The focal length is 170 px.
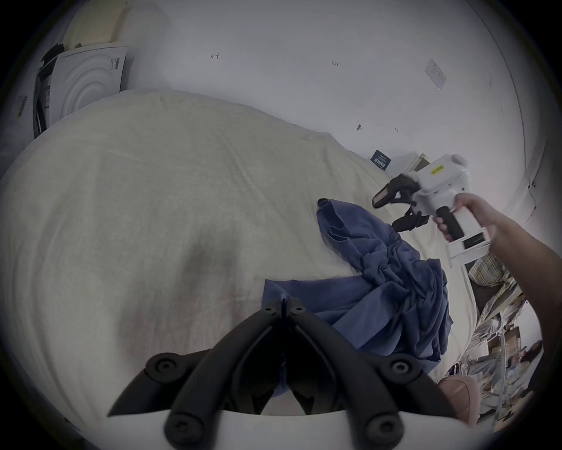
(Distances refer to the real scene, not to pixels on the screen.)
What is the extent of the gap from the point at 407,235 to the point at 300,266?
1.281ft

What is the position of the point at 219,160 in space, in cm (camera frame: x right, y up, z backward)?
(-10.3, 10.8, -25.4)

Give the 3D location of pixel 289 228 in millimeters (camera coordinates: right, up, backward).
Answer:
(11, -4, -217)

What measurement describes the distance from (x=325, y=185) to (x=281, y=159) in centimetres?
11.3

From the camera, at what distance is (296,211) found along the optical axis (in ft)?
0.814

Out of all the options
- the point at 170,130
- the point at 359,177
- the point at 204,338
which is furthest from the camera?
the point at 359,177

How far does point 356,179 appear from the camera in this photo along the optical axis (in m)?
0.495

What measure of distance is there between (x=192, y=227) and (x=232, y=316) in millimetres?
98

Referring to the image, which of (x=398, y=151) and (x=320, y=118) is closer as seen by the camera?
(x=320, y=118)

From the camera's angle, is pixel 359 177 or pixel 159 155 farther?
pixel 359 177

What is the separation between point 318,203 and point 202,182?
0.608 ft

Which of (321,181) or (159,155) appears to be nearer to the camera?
(159,155)

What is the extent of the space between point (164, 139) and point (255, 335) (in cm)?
34.2

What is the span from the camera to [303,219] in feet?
0.791

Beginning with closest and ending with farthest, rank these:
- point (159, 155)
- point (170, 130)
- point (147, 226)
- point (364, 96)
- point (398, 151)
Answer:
point (147, 226) < point (159, 155) < point (170, 130) < point (364, 96) < point (398, 151)

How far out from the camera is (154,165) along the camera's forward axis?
189 millimetres

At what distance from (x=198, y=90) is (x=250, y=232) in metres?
1.043

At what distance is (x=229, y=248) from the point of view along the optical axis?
0.164m

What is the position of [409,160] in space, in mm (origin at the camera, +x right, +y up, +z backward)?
(1032, 524, -1022)

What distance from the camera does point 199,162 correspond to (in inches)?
9.10

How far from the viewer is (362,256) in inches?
8.54

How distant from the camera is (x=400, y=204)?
1.820 feet

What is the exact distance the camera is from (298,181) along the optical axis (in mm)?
311
